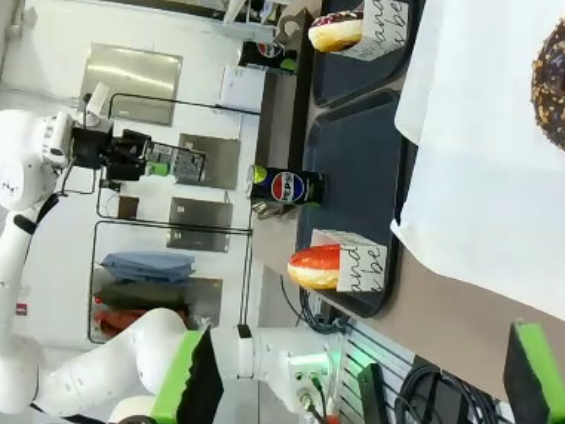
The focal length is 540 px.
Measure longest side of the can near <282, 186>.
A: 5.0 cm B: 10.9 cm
B
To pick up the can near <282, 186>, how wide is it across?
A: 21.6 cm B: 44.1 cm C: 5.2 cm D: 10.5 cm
C
